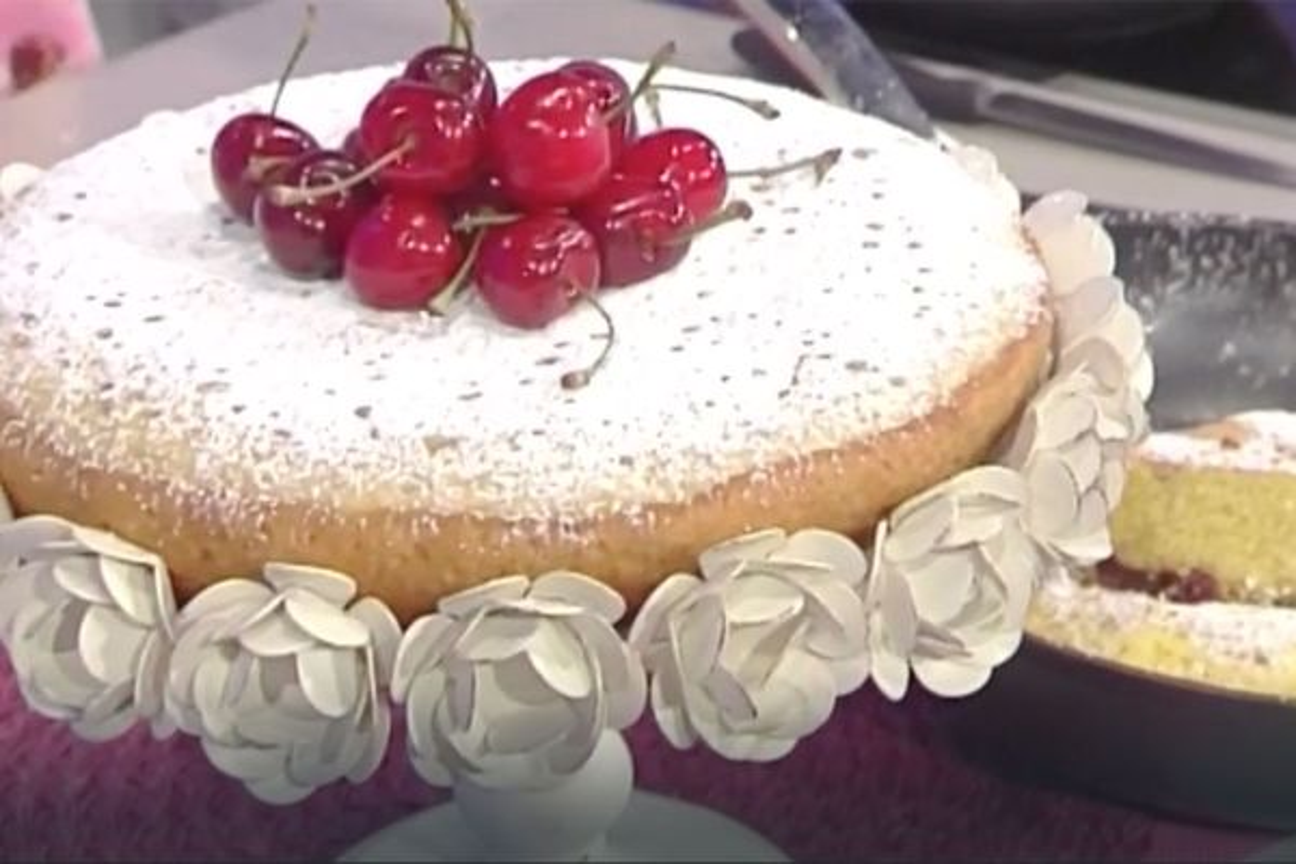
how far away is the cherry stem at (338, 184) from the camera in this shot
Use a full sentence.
From the lens, the cherry stem at (338, 184) is about 756 millimeters away.
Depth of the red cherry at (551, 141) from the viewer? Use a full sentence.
The photo places the red cherry at (551, 141) at a depth of 746 millimeters.
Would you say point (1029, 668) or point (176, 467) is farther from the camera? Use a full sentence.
Of point (1029, 668) and point (176, 467), the more distant from the viewpoint is point (1029, 668).
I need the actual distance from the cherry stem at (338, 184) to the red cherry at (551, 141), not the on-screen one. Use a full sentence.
The segment joining the cherry stem at (338, 184) and the red cherry at (551, 141) has a length of 46 millimeters.
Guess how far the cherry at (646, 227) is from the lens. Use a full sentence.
Seen from the camera, the cherry at (646, 227) lies at a depth of 762 millimeters.
